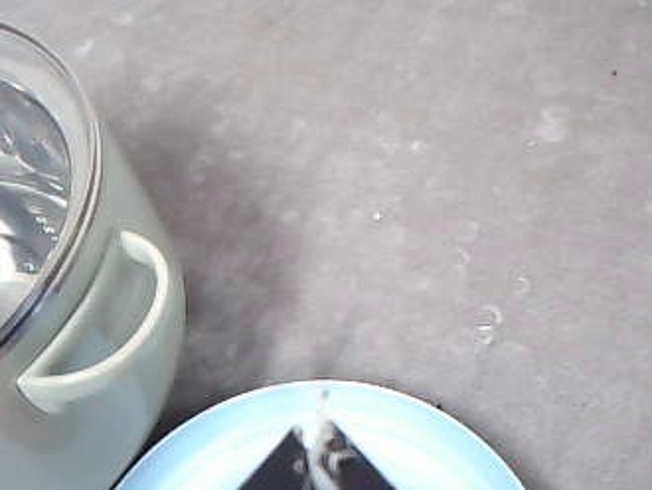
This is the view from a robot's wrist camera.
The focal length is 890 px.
1. How much distance separates the camera from the spot at pixel (220, 283)? In inches, please. Round it.
19 inches.
2. How much distance separates the camera from the spot at pixel (556, 439)? In inches, please. Round it.
15 inches.
3. How much distance separates the camera from the spot at pixel (423, 425)? In inches, please. Round it.
15 inches.
